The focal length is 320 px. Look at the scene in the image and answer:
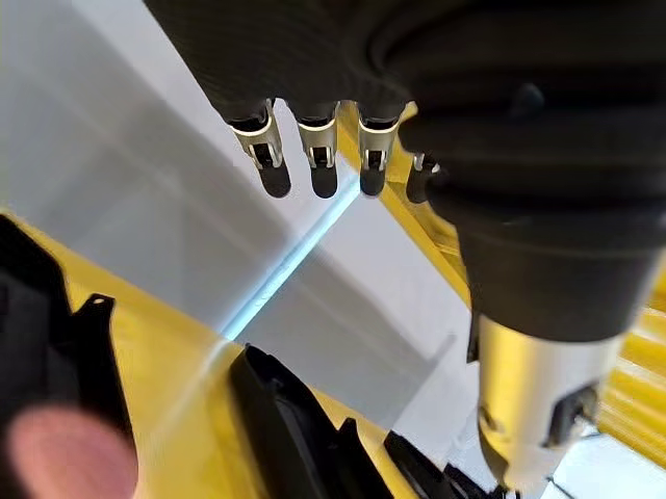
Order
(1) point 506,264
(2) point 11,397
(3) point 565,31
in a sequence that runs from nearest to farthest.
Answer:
(3) point 565,31 < (1) point 506,264 < (2) point 11,397

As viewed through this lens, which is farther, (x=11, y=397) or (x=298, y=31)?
(x=11, y=397)

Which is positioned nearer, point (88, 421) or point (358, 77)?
point (358, 77)

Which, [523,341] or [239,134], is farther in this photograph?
[239,134]

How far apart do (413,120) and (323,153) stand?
0.119m

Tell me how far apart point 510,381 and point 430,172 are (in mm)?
114

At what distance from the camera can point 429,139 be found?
0.209 feet

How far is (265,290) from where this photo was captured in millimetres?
727

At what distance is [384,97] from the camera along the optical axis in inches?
2.96

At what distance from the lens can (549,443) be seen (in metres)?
0.096

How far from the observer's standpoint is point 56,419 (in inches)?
4.64

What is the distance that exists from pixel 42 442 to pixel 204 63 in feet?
0.432

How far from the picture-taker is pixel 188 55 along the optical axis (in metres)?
0.075

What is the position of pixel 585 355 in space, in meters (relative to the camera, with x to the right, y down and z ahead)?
(0.056, 0.020, 0.075)

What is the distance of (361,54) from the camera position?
0.060 meters

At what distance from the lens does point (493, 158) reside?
0.056 m

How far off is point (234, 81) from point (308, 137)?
0.091 metres

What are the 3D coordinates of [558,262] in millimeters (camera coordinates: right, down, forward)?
(40, -1, 61)

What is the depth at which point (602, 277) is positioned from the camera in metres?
0.061

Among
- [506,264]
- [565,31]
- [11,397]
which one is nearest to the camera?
[565,31]

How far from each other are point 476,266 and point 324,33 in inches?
2.21

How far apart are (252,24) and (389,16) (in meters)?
0.029

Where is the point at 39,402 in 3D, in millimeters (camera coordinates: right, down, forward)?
(-108, 49, 117)
